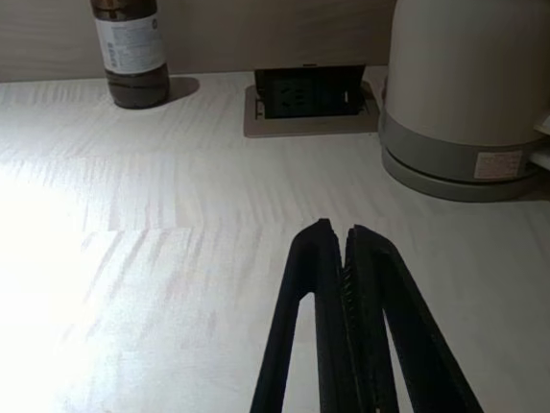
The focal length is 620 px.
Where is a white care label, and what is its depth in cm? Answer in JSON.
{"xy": [131, 42], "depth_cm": 61.2}
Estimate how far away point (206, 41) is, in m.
0.710
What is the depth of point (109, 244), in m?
0.465
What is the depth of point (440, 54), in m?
0.443
